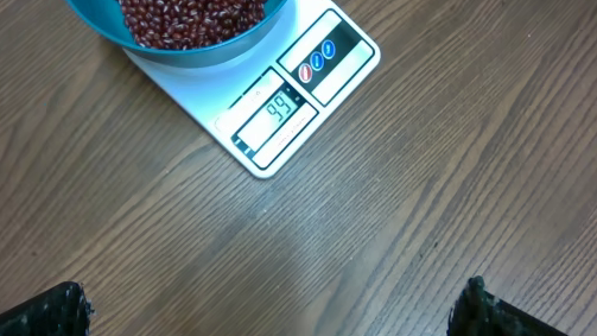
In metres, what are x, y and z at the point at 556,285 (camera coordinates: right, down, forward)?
(0.212, 0.097, 0.329)

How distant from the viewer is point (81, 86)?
32.1cm

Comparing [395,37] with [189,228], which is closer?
[189,228]

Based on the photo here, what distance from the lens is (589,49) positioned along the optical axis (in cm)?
36.5

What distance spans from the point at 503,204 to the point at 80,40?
394 millimetres

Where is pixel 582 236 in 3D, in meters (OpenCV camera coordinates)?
(0.239, 0.058, 0.337)

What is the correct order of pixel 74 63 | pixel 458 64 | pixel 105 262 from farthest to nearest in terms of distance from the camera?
1. pixel 458 64
2. pixel 74 63
3. pixel 105 262

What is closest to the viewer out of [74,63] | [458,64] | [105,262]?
[105,262]

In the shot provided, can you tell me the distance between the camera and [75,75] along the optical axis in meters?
0.322

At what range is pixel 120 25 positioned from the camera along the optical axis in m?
0.283

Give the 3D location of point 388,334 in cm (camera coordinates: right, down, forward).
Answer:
(7.1, 13.3, 31.1)

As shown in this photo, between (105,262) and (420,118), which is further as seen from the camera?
(420,118)

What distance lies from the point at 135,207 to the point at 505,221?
12.16 inches

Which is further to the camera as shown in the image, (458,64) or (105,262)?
(458,64)

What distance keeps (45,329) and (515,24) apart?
41.6 centimetres

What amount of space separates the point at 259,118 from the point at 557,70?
274mm

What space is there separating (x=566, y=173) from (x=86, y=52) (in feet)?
1.418

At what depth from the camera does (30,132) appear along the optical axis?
312 mm

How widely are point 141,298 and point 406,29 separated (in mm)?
324

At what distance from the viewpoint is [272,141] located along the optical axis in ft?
1.021

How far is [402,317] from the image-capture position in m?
0.314

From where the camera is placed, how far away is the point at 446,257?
32.5cm

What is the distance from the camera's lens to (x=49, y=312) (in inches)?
3.04
